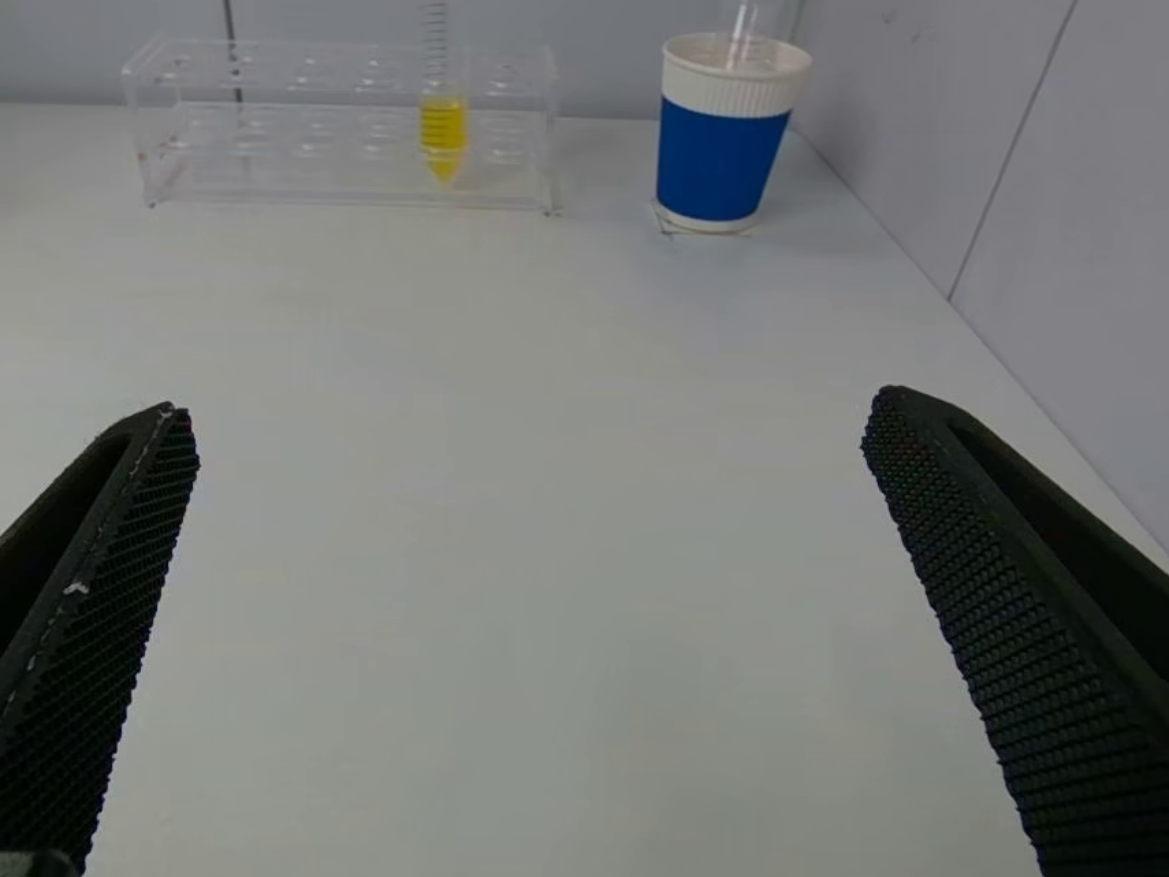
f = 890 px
<question>Can the hand, opened 3 cm, get around the blue paper cup?</question>
<answer>no</answer>
<question>Give me the depth of the blue paper cup. [cm] Just the number.</question>
<answer>45.2</answer>
<question>real length of the blue paper cup in cm? Just the number.</question>
<answer>9.0</answer>
